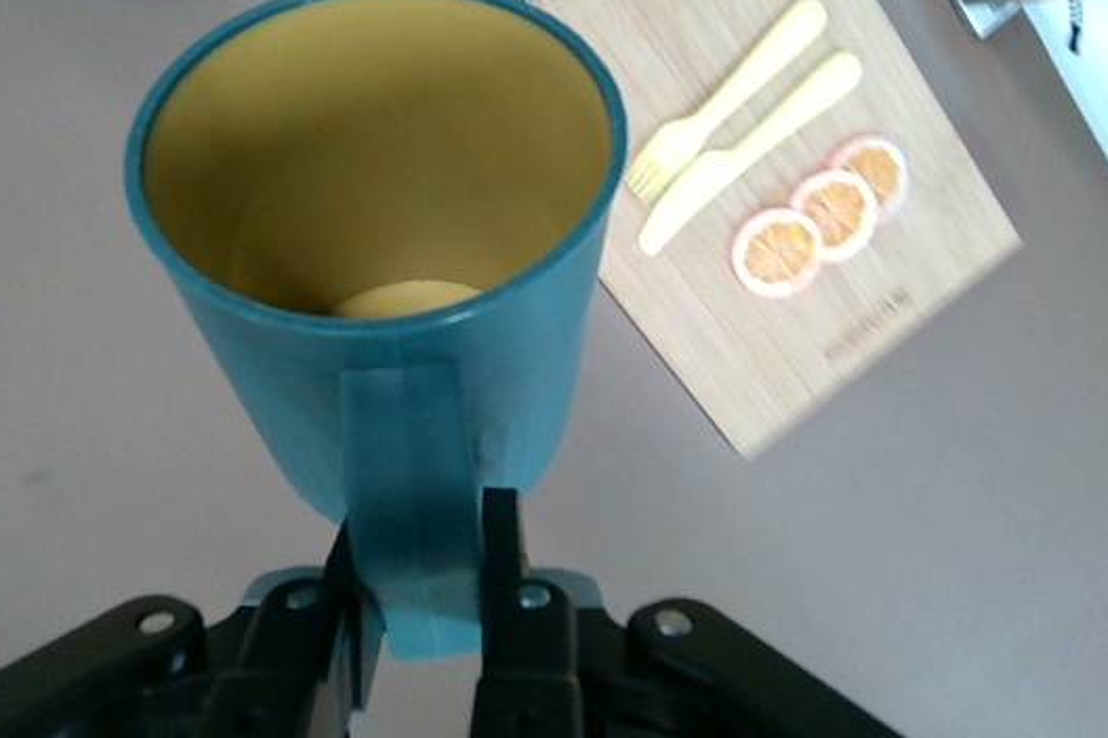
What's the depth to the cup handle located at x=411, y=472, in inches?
The camera is 4.5 inches from the cup handle located at x=411, y=472.
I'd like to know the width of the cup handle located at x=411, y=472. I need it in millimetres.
My estimate is 19 millimetres.
